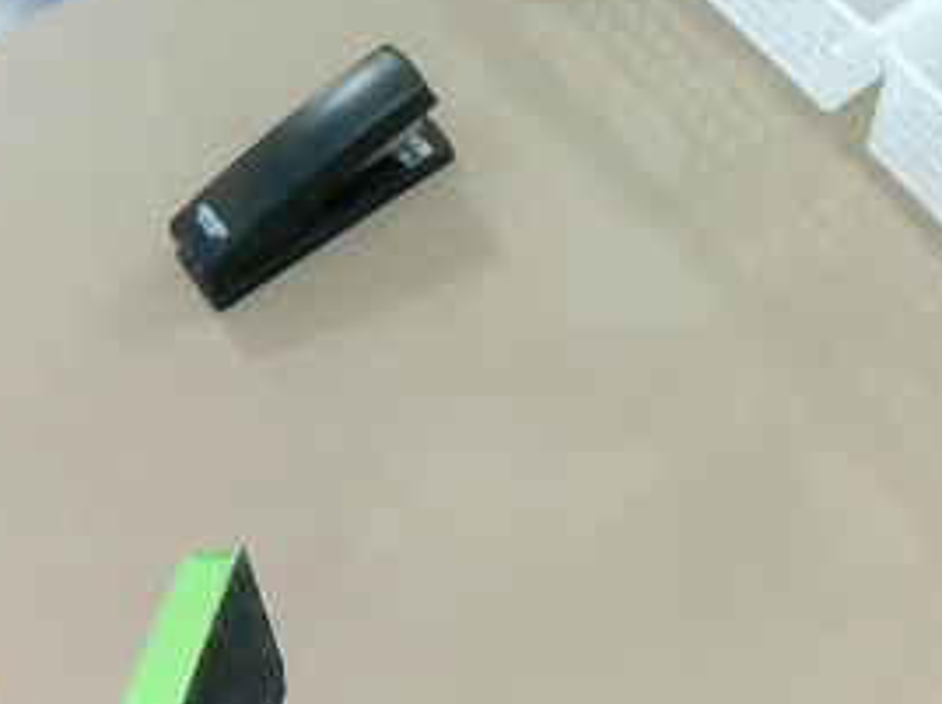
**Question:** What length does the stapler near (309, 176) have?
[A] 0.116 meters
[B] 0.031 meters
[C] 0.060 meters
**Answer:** [A]

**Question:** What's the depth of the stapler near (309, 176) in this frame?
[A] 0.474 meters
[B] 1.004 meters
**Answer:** [A]

